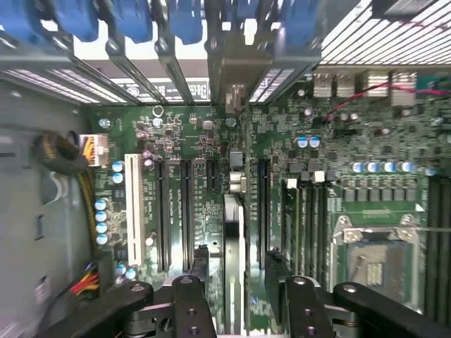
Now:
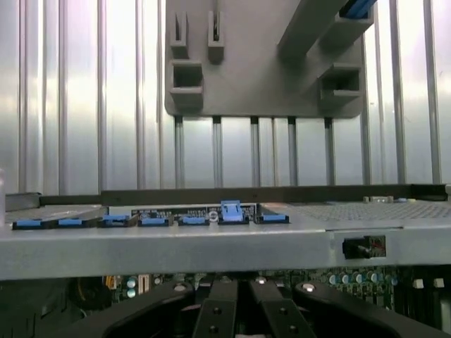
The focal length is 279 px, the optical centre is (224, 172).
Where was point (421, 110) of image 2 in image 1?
out of view
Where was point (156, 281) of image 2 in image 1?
[146, 164]
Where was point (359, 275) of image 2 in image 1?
[389, 163]
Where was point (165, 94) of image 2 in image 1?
out of view
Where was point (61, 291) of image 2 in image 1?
[21, 139]
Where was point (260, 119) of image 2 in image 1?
out of view
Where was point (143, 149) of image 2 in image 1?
hidden
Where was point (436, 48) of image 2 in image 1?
out of view
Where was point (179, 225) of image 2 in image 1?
moved
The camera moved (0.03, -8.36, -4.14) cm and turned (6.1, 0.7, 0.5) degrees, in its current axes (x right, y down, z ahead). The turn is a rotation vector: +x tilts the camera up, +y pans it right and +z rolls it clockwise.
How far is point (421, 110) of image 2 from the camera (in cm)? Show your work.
Same point in image 1: out of view, so can't triangulate
Estimated depth ≈ 30.3 cm
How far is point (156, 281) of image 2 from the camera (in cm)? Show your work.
Same point in image 1: (146, 164)
Lens distortion: small
With the camera's turn undone = (146, 164) rotated by (-6.1, -0.7, -0.5) degrees = (142, 194)
Parallax in y = 194 - 281 = -87 px
Pixels from centre = 194 - 172 = 22 px
Depth = (focal length · move down - pixels from centre · move ahead) / parallax = (279 · (-8.36) - 22 · (-4.14)) / (-87) = (-2332.44 - (-91.08)) / (-87) = -2241.36 / (-87) = 25.8 cm
